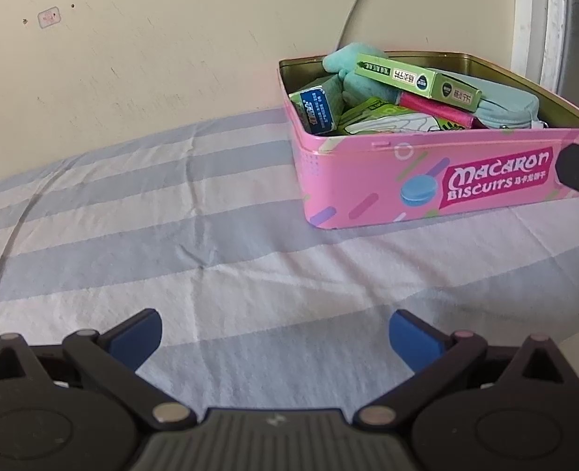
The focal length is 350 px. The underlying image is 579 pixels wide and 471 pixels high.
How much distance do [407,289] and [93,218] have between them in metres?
0.286

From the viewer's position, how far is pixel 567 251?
8.24 inches

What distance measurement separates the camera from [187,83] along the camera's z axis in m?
0.442

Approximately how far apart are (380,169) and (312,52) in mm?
316

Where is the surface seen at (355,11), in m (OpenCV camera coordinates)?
(0.099, -0.321, 0.422)

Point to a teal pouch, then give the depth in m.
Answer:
(494, 105), 0.300 m

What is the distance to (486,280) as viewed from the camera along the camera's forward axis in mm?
203

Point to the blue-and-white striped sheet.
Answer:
(142, 234)

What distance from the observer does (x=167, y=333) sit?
19.8cm

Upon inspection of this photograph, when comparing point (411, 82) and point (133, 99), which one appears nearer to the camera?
point (411, 82)

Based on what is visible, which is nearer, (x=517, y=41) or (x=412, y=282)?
(x=412, y=282)

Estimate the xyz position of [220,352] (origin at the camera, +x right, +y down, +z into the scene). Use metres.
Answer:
(-0.039, 0.066, 0.187)

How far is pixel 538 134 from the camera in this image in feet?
0.697

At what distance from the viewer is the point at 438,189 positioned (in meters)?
0.239

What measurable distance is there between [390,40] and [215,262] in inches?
17.17

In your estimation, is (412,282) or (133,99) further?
(133,99)

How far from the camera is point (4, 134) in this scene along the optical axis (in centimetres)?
39.7

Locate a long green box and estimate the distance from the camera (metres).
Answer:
[419, 78], 0.287 metres

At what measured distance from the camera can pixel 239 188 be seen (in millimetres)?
312

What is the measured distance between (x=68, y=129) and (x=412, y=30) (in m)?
0.549
